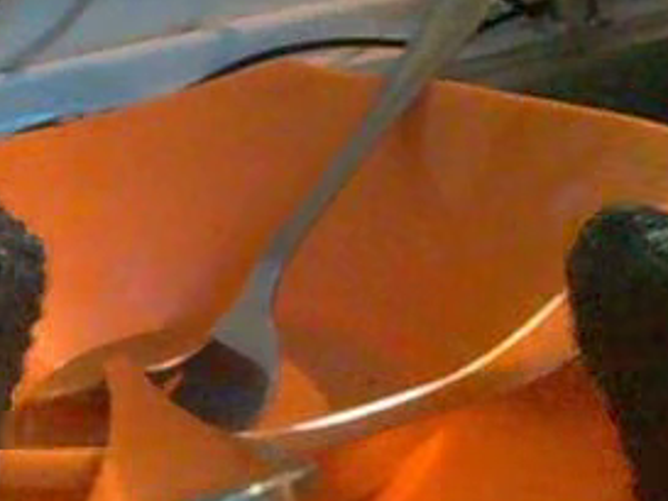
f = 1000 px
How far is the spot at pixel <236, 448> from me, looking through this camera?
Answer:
Roughly 14.0 cm from the viewpoint.
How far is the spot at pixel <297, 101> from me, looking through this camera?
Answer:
Roughly 28.5 cm from the viewpoint.
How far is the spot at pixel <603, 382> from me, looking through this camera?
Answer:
Roughly 10.1 cm from the viewpoint.
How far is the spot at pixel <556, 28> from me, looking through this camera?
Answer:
Roughly 57.8 cm from the viewpoint.
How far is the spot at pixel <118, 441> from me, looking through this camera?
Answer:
Roughly 14.0 cm from the viewpoint.
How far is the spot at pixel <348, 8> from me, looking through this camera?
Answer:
Roughly 55.9 cm from the viewpoint.
